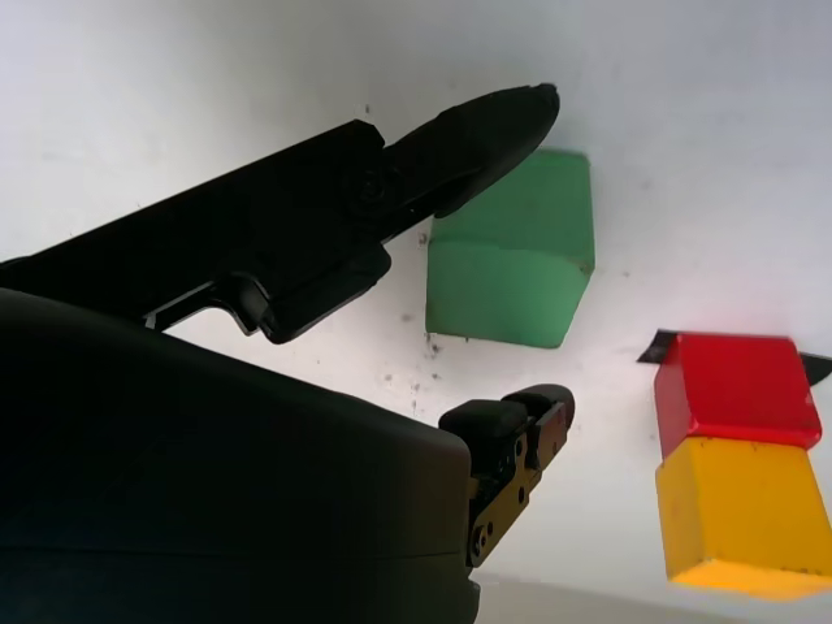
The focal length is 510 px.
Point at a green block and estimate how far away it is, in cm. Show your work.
Position in the image: (510, 259)
Edges: (432, 234), (593, 254)
Span in pixels = √((593 - 432)² + (254 - 234)²) = 162 px
True span ≈ 4.5 cm
Depth = focal length × true span / span in pixels = 510 × 4.5 / 162 = 14.2 cm
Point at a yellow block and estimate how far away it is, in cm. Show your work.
Position in the image: (746, 529)
Edges: (744, 441), (744, 592)
Span in pixels = 592 - 441 = 151 px
True span ≈ 5.9 cm
Depth = focal length × true span / span in pixels = 510 × 5.9 / 151 = 19.9 cm
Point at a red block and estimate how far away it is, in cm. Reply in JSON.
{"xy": [723, 386], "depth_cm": 21.3}
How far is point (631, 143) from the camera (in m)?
0.164
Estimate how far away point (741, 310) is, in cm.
21.6
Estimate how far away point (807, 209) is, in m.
0.173
